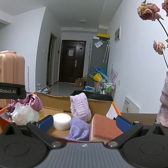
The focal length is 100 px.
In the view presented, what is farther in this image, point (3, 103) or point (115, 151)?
point (3, 103)

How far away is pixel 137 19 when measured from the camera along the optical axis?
97.1 centimetres

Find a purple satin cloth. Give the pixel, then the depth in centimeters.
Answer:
[33, 100], 23.2 centimeters

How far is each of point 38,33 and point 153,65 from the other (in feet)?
9.03

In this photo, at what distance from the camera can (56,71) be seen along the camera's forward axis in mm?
4314

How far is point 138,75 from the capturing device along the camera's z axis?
102.7 centimetres

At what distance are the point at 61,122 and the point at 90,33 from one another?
4.76m

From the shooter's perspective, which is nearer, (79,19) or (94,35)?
(79,19)

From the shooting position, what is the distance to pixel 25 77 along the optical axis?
2478 mm

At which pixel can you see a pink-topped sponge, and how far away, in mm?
[104,129], 185 mm

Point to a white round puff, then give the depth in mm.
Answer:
(62, 120), 266 mm

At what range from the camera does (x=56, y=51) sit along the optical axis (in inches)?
157.33

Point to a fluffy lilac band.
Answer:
(79,107)

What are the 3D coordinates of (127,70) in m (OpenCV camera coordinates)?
(0.667, -0.214, 1.379)

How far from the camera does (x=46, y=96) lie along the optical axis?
386 mm

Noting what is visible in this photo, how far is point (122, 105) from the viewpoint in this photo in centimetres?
138.0

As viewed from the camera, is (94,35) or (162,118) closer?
(162,118)

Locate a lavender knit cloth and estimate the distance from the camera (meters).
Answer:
(79, 130), 0.203 meters

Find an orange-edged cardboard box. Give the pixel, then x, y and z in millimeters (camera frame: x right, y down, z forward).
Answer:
(115,107), at (108, 78, 306)

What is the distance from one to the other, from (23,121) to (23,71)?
31.1 centimetres

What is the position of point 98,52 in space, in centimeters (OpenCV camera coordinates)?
(43.9, -94.5, 277.7)

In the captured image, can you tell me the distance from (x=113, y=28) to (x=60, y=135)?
2.82m

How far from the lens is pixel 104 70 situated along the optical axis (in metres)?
2.88
